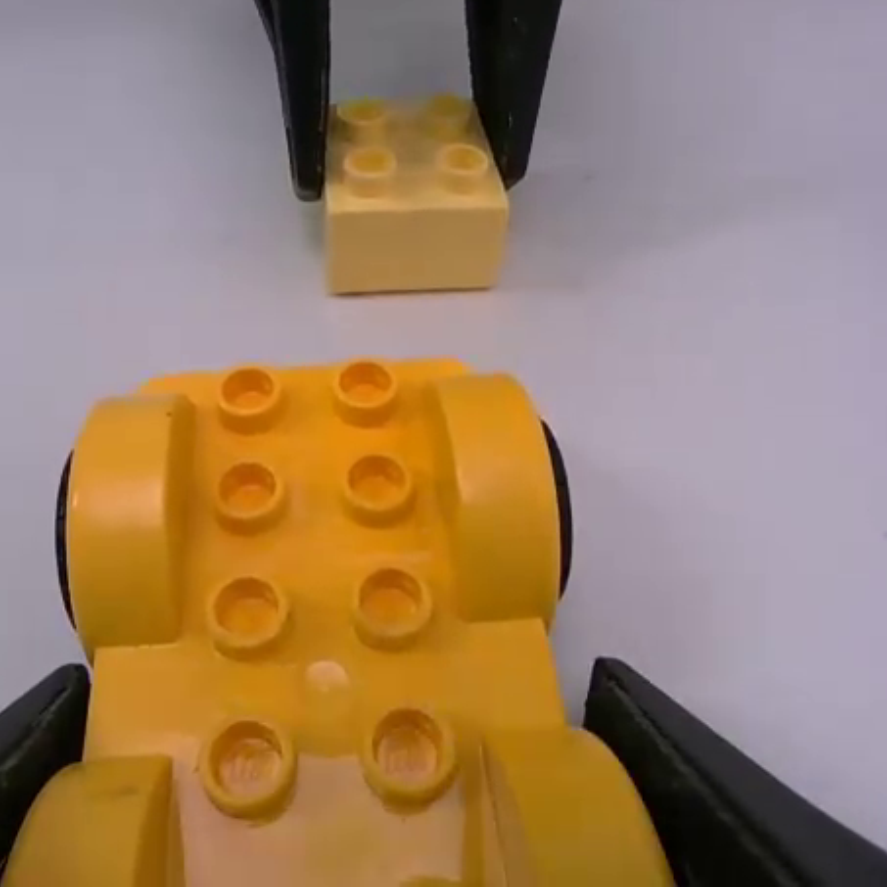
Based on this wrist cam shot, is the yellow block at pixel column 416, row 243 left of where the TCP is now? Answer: No
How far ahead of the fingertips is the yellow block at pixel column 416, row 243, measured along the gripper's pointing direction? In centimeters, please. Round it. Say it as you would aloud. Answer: Seven centimetres
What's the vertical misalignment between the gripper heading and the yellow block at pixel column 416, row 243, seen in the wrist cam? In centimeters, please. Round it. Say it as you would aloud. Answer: Up by four centimetres
